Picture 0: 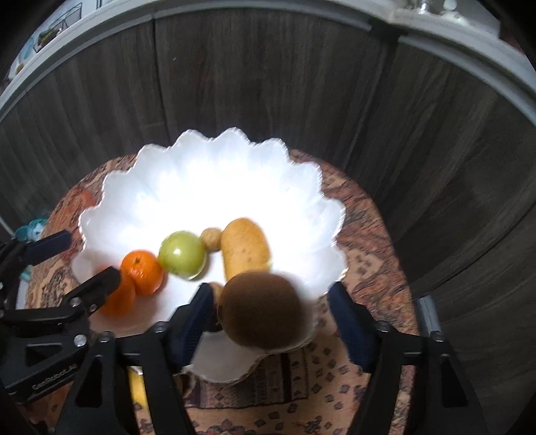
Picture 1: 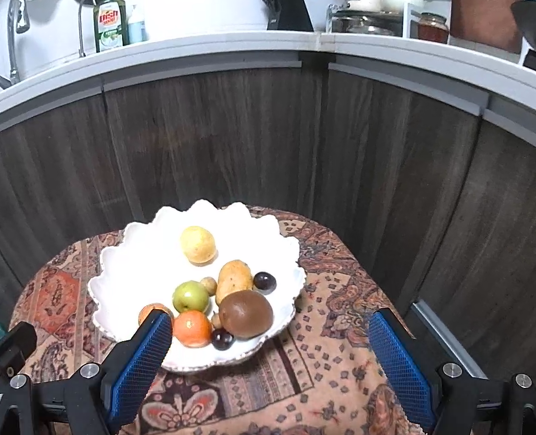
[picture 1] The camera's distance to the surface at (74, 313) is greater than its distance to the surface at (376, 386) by 90 millimeters.
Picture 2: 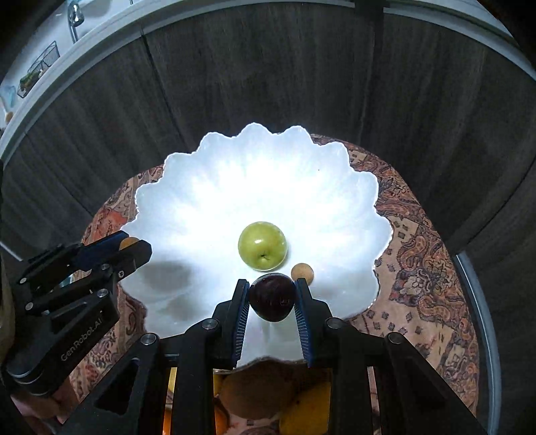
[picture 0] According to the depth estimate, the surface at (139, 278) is 156 millimeters from the camera.
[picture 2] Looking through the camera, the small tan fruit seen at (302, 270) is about 194 millimeters away.
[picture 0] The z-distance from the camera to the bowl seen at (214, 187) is 255 millimeters.
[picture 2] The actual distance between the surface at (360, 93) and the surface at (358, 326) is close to 481 millimeters.
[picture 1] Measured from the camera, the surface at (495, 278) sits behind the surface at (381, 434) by 67 millimeters.
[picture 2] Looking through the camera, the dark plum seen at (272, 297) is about 105 millimeters away.
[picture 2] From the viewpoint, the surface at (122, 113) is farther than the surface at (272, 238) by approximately 101 millimeters.
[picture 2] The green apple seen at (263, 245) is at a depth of 186 millimeters.
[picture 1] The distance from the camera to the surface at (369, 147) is 467 millimeters.
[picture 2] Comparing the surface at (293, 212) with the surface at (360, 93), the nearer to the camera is the surface at (293, 212).
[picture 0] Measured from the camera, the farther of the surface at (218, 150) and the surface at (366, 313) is the surface at (218, 150).
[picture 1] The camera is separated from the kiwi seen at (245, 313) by 292 millimeters.
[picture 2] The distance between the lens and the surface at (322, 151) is 238 millimeters.
